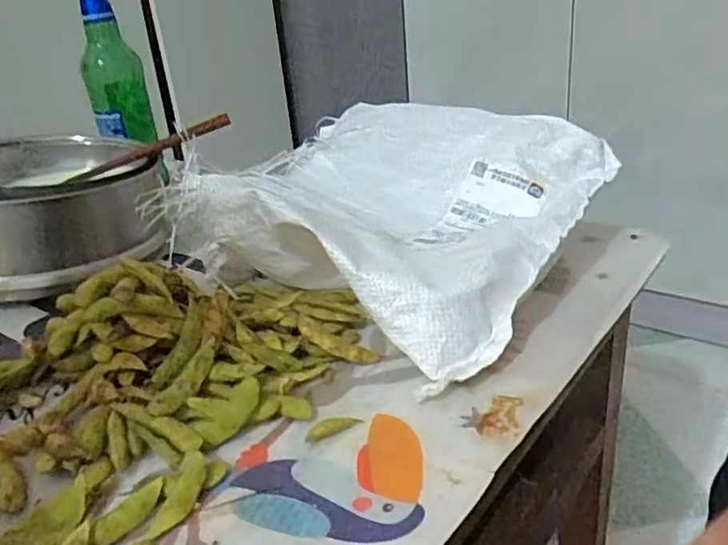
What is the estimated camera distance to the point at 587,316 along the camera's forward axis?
0.45 m

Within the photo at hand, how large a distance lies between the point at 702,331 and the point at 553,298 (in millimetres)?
978

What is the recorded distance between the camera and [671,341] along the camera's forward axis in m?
1.29

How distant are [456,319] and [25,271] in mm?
370

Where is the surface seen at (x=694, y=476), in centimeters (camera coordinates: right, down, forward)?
(50.6, 31.3, 96.8)

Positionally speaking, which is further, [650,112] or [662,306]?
[662,306]

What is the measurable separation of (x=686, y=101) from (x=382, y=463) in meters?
0.82

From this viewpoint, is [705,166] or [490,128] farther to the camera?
[705,166]

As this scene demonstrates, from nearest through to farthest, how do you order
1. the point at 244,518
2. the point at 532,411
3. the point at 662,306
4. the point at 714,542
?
the point at 714,542, the point at 244,518, the point at 532,411, the point at 662,306

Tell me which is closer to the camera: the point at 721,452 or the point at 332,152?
the point at 332,152

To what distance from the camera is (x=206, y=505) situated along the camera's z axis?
1.012ft

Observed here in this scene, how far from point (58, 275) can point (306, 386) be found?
0.27 metres

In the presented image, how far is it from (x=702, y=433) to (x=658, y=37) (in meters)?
0.66

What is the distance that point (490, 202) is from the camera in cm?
54.3

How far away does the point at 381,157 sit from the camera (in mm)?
609

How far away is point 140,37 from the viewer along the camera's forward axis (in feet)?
4.71

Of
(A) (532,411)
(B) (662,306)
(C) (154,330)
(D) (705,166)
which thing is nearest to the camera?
(A) (532,411)

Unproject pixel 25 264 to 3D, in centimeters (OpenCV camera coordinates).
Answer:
(-28.3, -0.6, 52.9)

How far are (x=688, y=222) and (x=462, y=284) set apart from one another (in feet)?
2.97

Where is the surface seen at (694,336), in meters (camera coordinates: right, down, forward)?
(0.671, 0.129, 1.283)

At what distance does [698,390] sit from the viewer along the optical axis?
115.8cm

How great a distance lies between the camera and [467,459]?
319 millimetres

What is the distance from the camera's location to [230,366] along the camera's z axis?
14.66 inches
